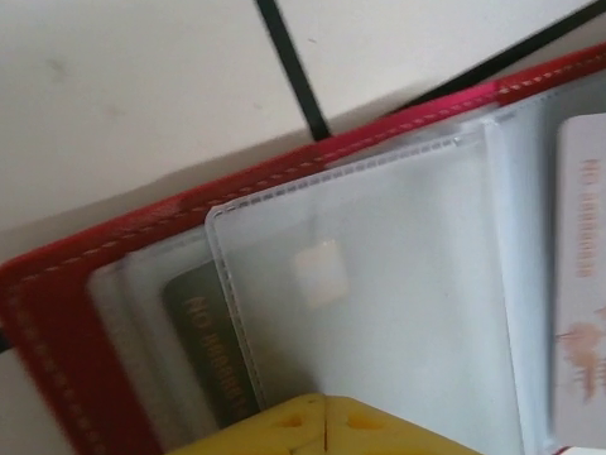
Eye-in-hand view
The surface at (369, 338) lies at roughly 3.9 in from the camera.
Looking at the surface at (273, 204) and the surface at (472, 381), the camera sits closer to the surface at (273, 204).
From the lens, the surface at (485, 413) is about 4.6 in away.
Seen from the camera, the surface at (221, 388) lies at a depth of 3.6 in.
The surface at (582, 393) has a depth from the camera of 4.7 in.
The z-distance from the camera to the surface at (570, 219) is 4.1 in.
